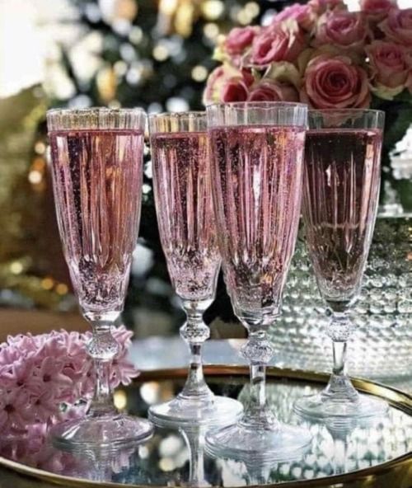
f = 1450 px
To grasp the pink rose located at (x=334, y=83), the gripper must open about 47mm.
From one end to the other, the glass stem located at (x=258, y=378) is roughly 58mm.
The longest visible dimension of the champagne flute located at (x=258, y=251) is 204mm.
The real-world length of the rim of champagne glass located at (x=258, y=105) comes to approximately 56mm.
